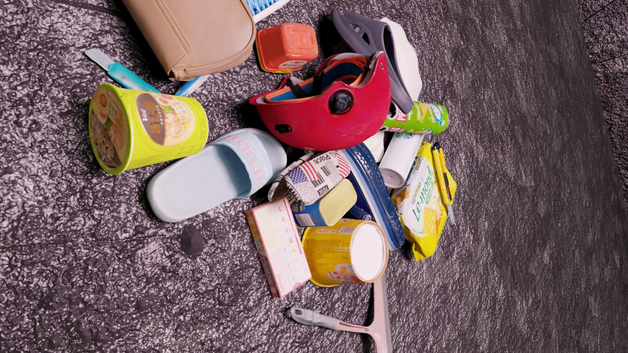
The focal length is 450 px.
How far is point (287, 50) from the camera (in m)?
0.749
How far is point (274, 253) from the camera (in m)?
0.752
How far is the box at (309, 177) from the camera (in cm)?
76.4
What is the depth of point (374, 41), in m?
0.821
